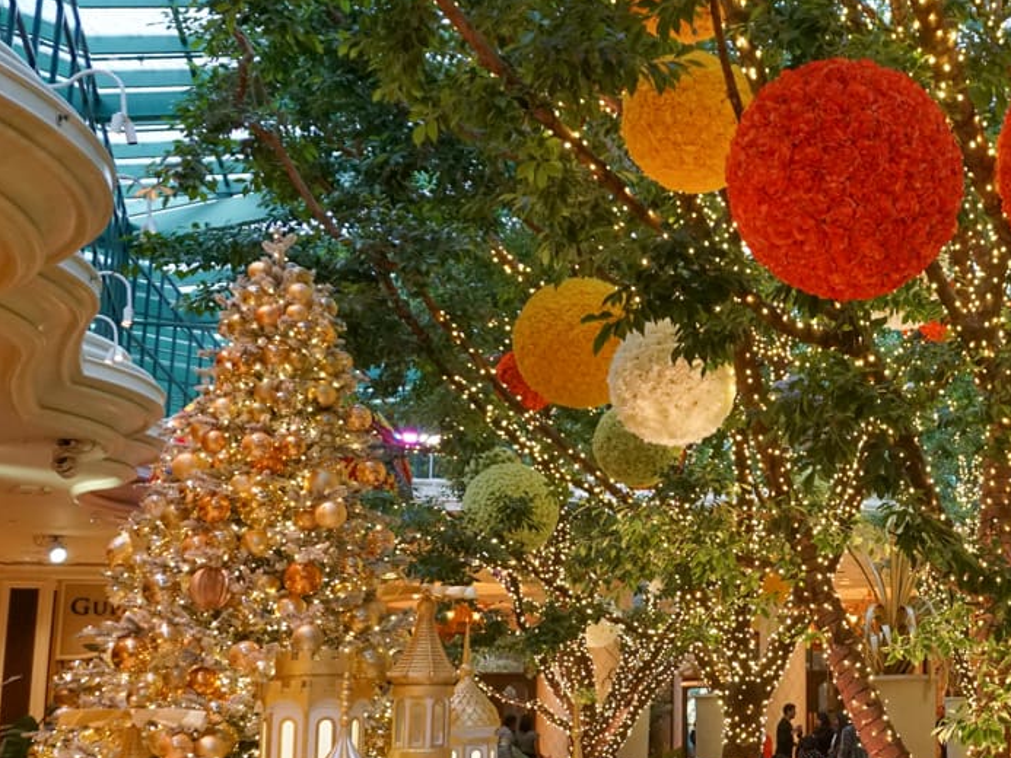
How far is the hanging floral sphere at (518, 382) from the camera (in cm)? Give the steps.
Edges: (501, 356), (539, 411)
True span ≈ 35.7 cm
Apparent span = √((539 - 501)² + (411 - 356)²) = 67 px
Focal length ≈ 1270 px
Depth = focal length · true span / apparent span = 1270 · 35.7 / 67 = 676.7 cm
